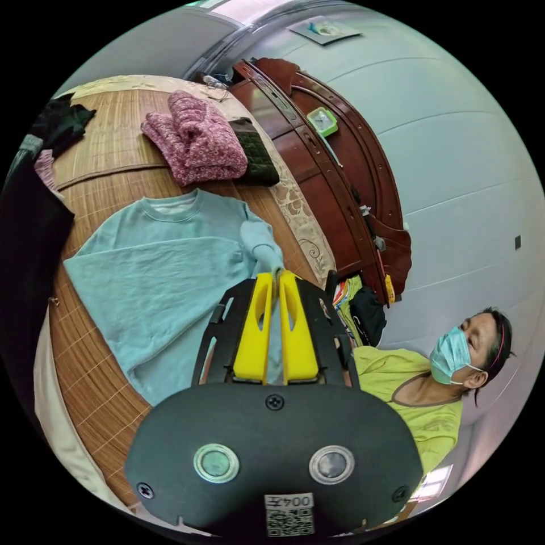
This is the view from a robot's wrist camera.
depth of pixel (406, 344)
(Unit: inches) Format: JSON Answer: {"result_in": 50.7}
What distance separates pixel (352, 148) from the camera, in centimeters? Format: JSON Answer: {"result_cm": 81.9}
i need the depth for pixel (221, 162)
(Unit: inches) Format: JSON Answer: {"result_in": 16.1}
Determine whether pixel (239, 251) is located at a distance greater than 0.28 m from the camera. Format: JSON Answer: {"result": true}
